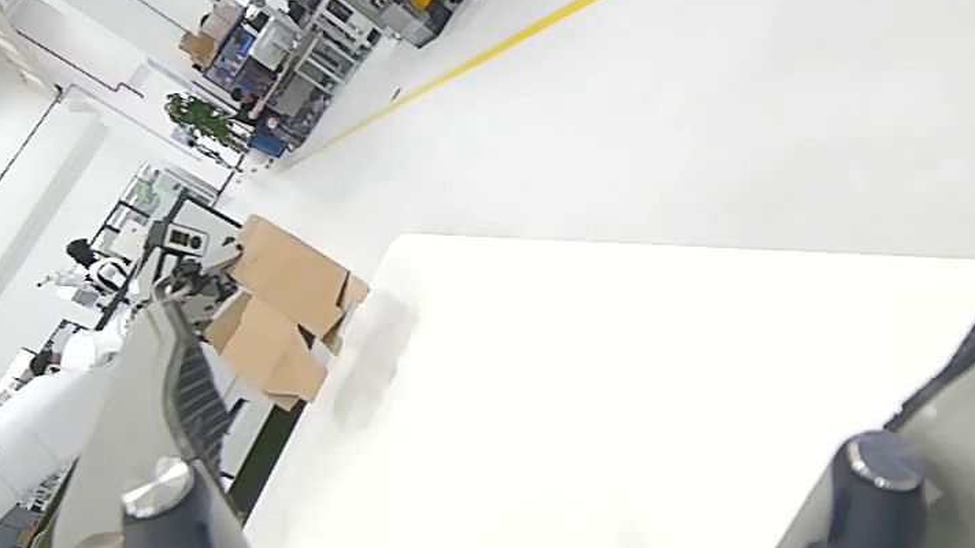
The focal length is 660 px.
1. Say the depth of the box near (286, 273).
Approximately 29.3 inches.
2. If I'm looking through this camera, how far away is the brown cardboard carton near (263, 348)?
28.0 inches.
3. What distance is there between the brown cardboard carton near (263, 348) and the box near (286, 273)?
Straight line: 3.5 inches.
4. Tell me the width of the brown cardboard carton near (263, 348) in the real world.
It measures about 3.1 inches.
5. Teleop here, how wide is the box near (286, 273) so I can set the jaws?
I'd say 3.1 inches.
